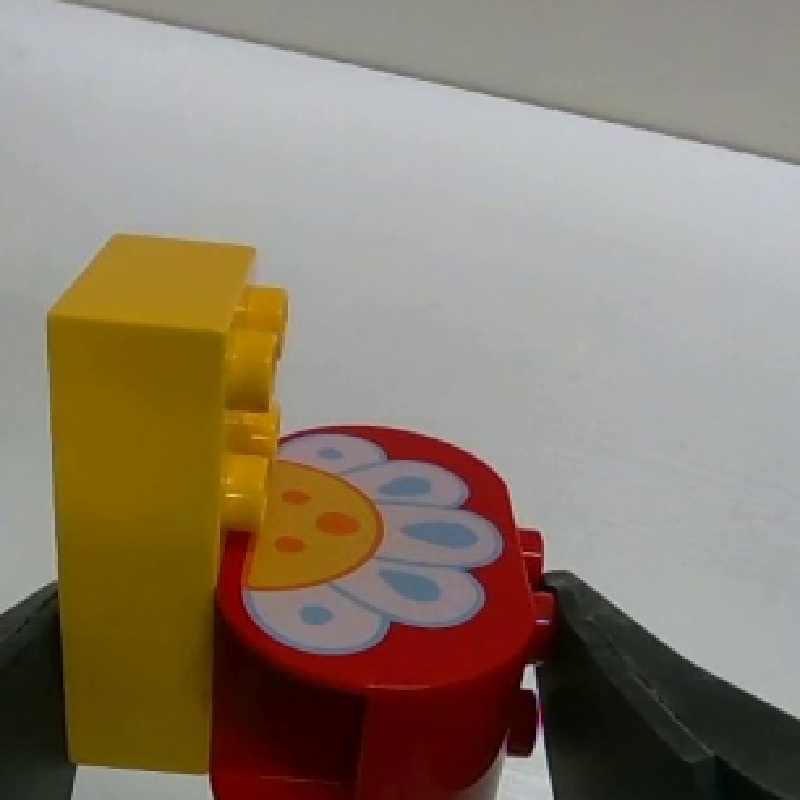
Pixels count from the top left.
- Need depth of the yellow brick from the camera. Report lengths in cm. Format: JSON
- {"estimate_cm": 11.1}
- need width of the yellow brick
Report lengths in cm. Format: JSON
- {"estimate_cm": 2.4}
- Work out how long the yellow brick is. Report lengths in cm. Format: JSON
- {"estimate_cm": 6.8}
